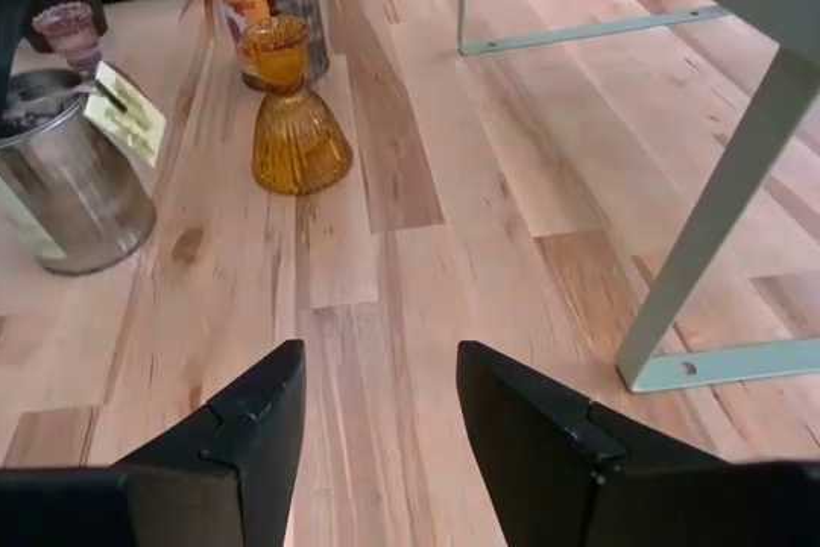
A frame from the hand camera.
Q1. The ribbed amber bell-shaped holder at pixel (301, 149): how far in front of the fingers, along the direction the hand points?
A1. 221 millimeters

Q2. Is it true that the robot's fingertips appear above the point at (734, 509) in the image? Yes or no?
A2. yes

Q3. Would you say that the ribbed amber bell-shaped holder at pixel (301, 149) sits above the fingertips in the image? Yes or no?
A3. yes

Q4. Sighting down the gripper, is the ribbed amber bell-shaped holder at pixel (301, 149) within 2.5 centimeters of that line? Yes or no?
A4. no

